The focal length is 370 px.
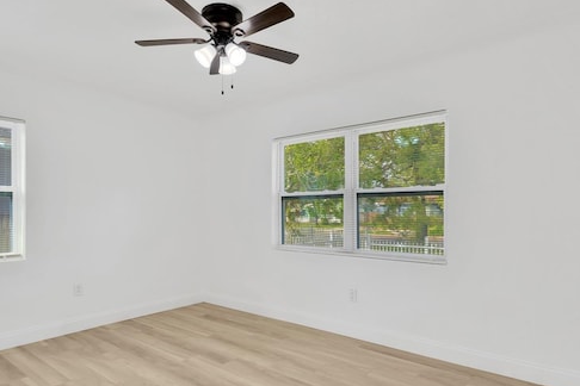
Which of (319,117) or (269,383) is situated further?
(319,117)

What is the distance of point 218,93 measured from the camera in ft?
13.6

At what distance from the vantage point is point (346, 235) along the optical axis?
12.5 ft

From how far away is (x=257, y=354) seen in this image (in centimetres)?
315

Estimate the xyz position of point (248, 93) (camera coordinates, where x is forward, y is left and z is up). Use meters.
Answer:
(4.13, 0.45, 1.07)

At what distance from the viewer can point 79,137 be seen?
387 cm

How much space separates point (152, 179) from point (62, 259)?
1.33 metres

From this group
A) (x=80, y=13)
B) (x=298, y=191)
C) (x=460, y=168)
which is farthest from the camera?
(x=298, y=191)

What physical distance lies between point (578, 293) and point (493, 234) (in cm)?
64

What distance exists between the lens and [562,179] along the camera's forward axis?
2604 mm

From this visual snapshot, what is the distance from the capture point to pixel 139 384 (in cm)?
257

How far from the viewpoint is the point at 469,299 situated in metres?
2.94

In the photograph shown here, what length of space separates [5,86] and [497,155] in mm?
4197

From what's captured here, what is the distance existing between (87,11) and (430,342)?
3.54 m

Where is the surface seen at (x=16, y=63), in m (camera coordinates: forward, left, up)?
(3.31, 2.39, 1.12)

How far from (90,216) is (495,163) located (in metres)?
3.85

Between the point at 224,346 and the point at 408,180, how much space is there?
7.35 ft

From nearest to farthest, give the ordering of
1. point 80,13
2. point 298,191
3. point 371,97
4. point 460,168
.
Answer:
point 80,13, point 460,168, point 371,97, point 298,191

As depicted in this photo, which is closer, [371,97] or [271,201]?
[371,97]

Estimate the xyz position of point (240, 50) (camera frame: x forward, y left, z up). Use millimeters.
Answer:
(2395, 311, 887)

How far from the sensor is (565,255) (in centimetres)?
257

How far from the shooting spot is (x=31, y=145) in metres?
3.51

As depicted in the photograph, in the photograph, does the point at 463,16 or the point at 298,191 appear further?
the point at 298,191
